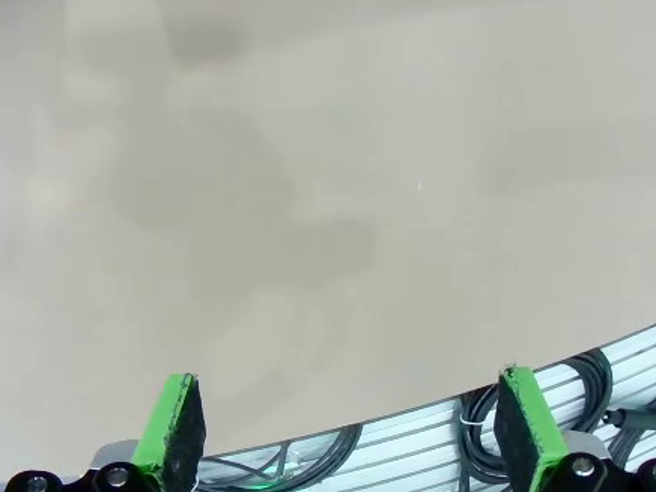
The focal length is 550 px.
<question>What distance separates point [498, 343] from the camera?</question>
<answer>Maybe 12.7 in.</answer>
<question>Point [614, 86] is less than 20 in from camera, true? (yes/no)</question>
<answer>yes</answer>
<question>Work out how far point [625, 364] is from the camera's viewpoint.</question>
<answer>Point [625, 364] sits about 21.0 in away.</answer>
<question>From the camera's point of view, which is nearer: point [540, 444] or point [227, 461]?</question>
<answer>Point [540, 444] is closer.</answer>
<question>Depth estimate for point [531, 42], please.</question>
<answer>It's about 10.2 in away.</answer>
